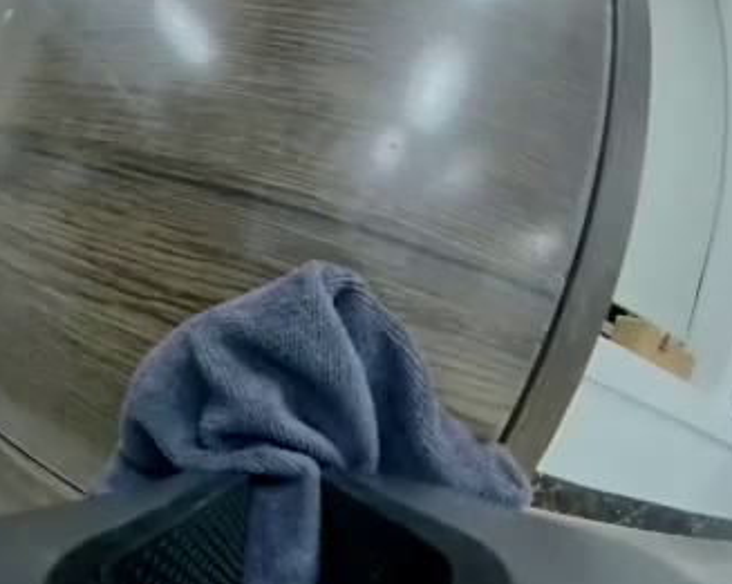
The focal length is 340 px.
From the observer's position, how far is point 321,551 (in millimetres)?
85

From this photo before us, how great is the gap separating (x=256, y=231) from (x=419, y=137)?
6.1 centimetres

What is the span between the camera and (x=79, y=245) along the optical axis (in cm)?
9.7

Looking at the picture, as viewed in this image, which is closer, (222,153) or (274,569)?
(274,569)

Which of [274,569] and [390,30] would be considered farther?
[390,30]

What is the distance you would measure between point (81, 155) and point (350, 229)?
0.357 feet

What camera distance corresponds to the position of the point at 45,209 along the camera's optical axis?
95 millimetres

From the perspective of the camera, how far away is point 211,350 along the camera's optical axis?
0.090 m

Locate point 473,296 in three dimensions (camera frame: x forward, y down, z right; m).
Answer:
(0.109, 0.001, 0.034)

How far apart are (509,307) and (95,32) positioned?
19.6 centimetres

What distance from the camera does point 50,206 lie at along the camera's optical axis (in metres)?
0.095

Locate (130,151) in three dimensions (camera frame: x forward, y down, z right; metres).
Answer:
(0.098, -0.053, -0.083)

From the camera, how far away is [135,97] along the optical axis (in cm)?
9.7

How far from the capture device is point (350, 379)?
0.098m

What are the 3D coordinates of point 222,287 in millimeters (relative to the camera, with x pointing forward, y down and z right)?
(101, -2, -46)

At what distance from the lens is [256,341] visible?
3.64 inches

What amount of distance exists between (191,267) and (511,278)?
10.4 centimetres

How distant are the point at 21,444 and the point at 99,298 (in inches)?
3.50

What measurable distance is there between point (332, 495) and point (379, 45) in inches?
5.65

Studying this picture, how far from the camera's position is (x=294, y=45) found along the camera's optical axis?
10.0cm
